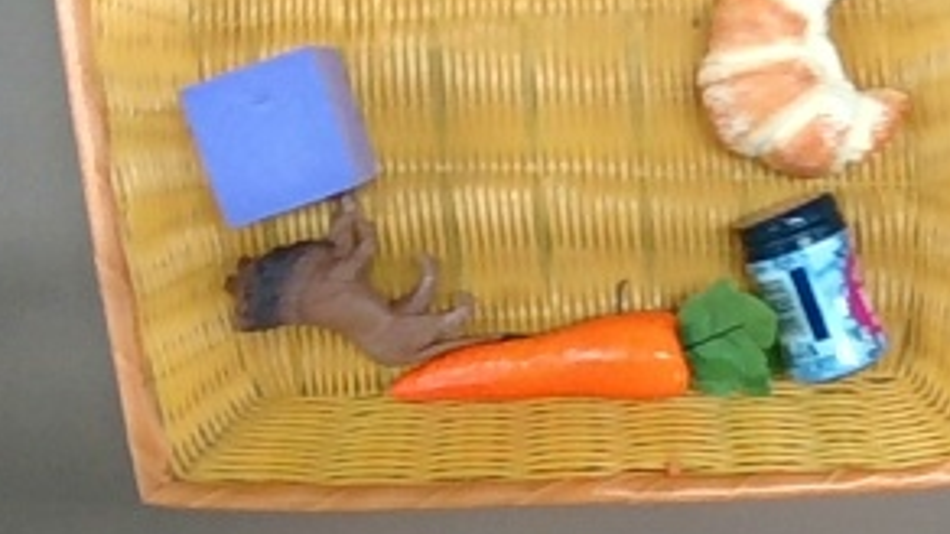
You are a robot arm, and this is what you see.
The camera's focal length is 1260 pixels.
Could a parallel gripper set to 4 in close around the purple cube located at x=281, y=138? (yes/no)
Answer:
Yes.
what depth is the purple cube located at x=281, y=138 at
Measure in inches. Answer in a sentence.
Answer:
The distance between the lens and the purple cube located at x=281, y=138 is 20.6 in.
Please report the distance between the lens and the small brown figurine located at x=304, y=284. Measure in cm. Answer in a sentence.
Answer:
The z-distance from the camera to the small brown figurine located at x=304, y=284 is 56.4 cm.
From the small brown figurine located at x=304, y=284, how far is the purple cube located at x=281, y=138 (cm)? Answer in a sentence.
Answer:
In the real scene, the small brown figurine located at x=304, y=284 and the purple cube located at x=281, y=138 are separated by 7.4 cm, point to point.
